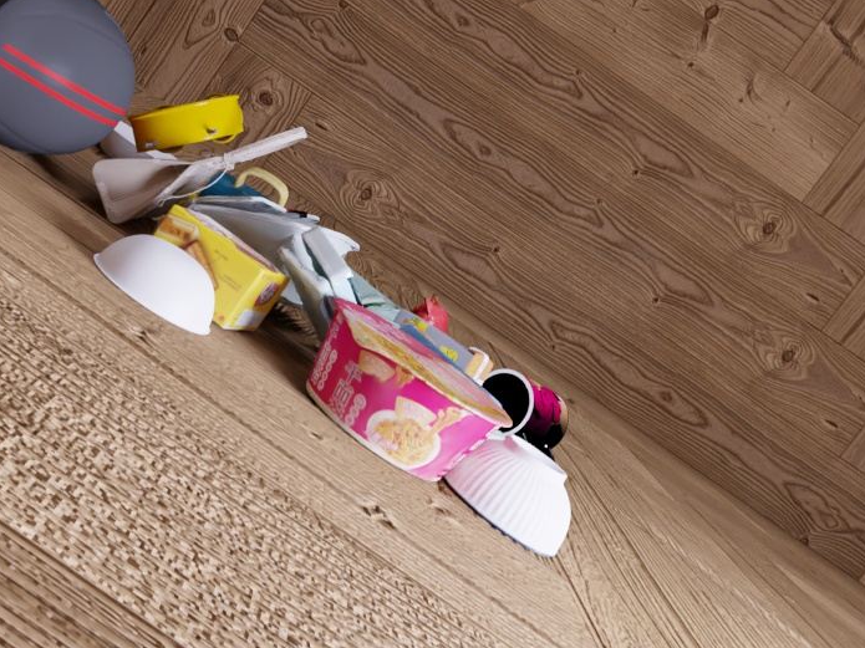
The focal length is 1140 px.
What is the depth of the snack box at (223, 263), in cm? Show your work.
Opposite edges: (158, 222), (273, 309)
True size ≈ 12.6 cm
Apparent size = √((273 - 158)² + (309 - 222)²) = 144 px
Distance = focal length · true size / apparent size = 1140 · 12.6 / 144 = 99.8 cm
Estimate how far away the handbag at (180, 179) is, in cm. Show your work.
Opposite edges: (91, 173), (307, 137)
True size ≈ 21.9 cm
Apparent size = √((307 - 91)² + (173 - 137)²) = 219 px
Distance = focal length · true size / apparent size = 1140 · 21.9 / 219 = 114.0 cm
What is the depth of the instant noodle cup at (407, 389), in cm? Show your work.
Opposite edges: (334, 304), (509, 424)
True size ≈ 17.7 cm
Apparent size = √((509 - 334)² + (424 - 304)²) = 212 px
Distance = focal length · true size / apparent size = 1140 · 17.7 / 212 = 95.2 cm
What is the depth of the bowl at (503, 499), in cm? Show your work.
Opposite edges: (462, 458), (564, 540)
True size ≈ 11.2 cm
Apparent size = √((564 - 462)² + (540 - 458)²) = 131 px
Distance = focal length · true size / apparent size = 1140 · 11.2 / 131 = 97.5 cm
